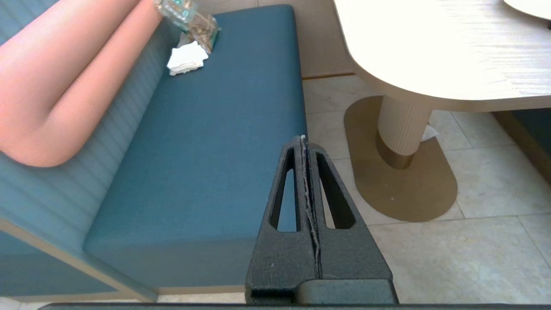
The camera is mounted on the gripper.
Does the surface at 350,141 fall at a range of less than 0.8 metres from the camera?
no
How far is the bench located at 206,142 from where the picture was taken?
I'd estimate 0.758 metres.
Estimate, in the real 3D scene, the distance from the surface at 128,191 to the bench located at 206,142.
About 0.225 metres apart.
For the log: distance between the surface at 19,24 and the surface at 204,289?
Just about 0.763 metres.
